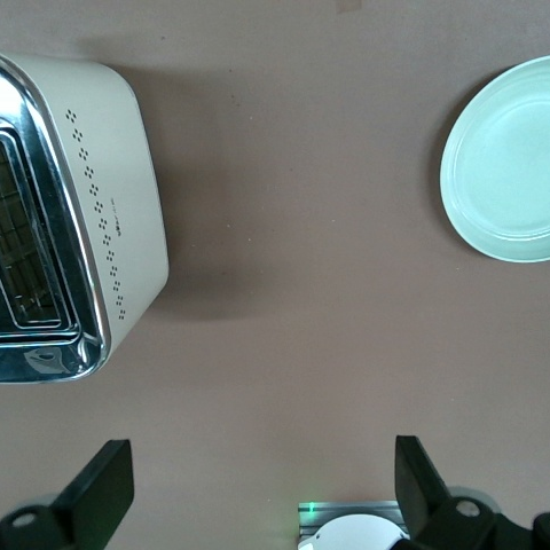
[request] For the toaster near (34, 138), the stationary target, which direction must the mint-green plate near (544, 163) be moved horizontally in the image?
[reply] left
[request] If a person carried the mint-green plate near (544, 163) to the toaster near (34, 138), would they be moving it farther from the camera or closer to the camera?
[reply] closer
